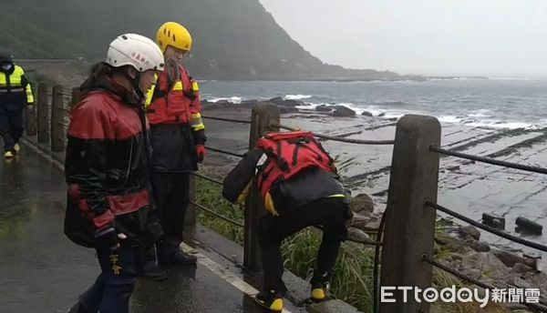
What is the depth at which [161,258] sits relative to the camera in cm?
460

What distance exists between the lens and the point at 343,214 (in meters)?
3.45

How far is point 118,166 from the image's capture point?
9.49 feet

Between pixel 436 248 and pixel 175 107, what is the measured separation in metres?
3.59

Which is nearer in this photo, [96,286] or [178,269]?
[96,286]

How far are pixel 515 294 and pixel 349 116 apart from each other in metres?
43.5

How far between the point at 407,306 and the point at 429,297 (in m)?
0.15

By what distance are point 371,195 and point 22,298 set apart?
13.3 m

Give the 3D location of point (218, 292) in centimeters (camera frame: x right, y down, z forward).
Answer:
(-42, 104, 418)

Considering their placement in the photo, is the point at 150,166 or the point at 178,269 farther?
the point at 178,269

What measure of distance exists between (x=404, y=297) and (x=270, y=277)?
933 mm

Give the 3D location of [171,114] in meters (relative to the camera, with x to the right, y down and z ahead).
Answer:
(-0.76, -0.32, 4.10)

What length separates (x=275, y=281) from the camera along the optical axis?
3764 mm

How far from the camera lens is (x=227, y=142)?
2627cm

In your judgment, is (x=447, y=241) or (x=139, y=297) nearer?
(x=139, y=297)

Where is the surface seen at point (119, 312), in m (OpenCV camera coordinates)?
(-0.84, 0.85, 2.97)

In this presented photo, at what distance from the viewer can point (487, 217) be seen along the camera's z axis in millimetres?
14281

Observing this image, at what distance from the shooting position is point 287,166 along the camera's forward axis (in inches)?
129

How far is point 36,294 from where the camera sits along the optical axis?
159 inches

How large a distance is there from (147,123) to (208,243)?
2.33 metres

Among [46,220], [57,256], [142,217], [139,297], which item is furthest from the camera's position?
[46,220]

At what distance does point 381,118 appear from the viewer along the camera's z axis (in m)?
45.6

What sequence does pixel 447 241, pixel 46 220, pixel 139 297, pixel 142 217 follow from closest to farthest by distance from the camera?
pixel 142 217, pixel 139 297, pixel 46 220, pixel 447 241
